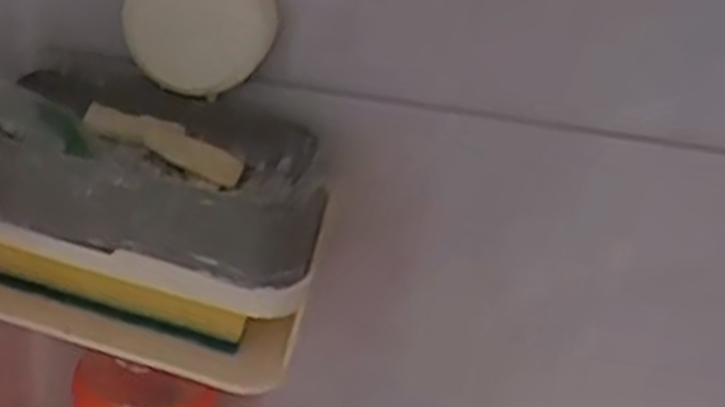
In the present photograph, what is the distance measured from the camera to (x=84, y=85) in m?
0.42

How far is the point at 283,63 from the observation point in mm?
419

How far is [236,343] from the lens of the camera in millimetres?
393

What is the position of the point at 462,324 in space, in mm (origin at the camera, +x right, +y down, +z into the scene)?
(41, 50, 465)

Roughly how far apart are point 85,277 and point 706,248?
0.764ft

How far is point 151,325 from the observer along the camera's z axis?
0.40 metres

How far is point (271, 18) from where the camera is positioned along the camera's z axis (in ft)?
1.31

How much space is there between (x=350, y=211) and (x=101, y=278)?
11.3 cm

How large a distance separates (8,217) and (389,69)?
15.4cm

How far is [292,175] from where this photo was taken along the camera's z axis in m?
0.42

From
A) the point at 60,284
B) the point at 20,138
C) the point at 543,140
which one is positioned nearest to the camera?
the point at 20,138

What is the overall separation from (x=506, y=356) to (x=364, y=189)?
9.7 centimetres

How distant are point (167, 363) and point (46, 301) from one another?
0.172 ft

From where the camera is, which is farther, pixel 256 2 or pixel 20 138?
pixel 256 2

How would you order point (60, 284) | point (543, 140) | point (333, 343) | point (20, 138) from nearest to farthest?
point (20, 138)
point (60, 284)
point (543, 140)
point (333, 343)

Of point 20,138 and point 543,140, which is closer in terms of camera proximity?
point 20,138

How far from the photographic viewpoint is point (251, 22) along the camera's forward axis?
39.6cm

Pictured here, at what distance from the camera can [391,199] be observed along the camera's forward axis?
17.39 inches

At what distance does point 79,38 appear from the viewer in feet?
1.40

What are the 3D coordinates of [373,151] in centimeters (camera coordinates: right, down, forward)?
(0.4, -2.1, 43.5)

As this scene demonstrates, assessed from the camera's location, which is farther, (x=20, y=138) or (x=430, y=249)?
(x=430, y=249)

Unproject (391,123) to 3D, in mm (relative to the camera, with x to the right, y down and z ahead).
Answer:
(11, -31, 429)

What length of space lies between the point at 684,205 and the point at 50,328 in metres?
0.24
